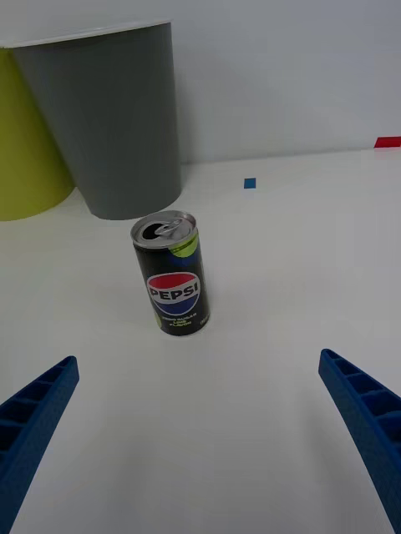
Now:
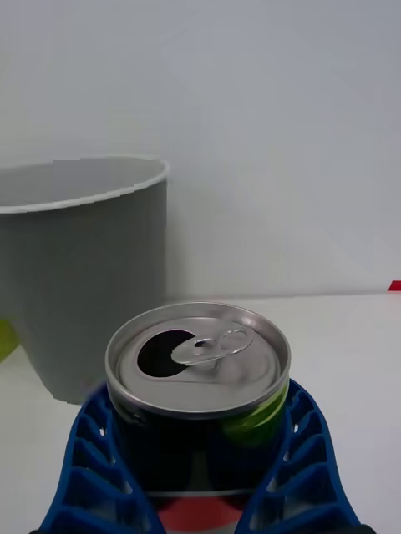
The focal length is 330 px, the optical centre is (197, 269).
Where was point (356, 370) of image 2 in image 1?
[327, 192]
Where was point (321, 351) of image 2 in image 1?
[302, 184]
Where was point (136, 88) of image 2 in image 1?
out of view
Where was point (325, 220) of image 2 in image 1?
[314, 78]
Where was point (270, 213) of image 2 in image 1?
[265, 73]
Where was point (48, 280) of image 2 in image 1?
[87, 105]
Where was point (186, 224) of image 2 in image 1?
[194, 90]
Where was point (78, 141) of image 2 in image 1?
[100, 13]
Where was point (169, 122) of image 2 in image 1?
out of view
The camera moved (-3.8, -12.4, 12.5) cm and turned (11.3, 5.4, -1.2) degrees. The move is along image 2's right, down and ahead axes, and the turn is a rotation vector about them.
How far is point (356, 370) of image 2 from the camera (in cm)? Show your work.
Match in image 1: (327, 192)
Lens distortion: small
Without the rotation = (327, 192) rotated by (-11.3, -5.4, 1.2) degrees = (290, 262)
Parallax in y = 262 - 370 = -108 px
Pixels from centre = 262 - 269 = -7 px
Depth = (focal length * move down - pixels from centre * move ahead) / parallax = (330 * (-12.4) - (-7) * 12.5) / (-108) = (-4092 - (-87.5)) / (-108) = -4004.5 / (-108) = 37.1 cm
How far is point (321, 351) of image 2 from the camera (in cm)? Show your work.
Match in image 1: (302, 184)
Lens distortion: small
Without the rotation = (302, 184) rotated by (-11.3, -5.4, 1.2) degrees = (267, 254)
Parallax in y = 254 - 351 = -97 px
Pixels from centre = 254 - 269 = -15 px
Depth = (focal length * move down - pixels from centre * move ahead) / parallax = (330 * (-12.4) - (-15) * 12.5) / (-97) = (-4092 - (-187.5)) / (-97) = -3904.5 / (-97) = 40.3 cm
